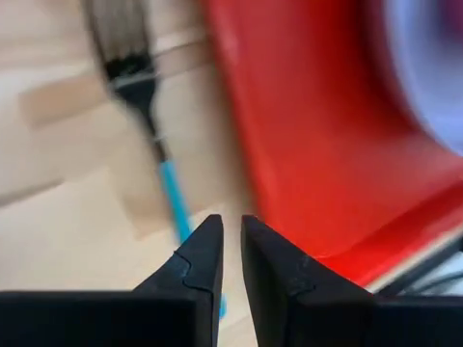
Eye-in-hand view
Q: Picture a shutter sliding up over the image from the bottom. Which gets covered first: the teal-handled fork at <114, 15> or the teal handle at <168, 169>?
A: The teal handle
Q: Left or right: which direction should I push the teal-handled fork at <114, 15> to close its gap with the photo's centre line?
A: Right
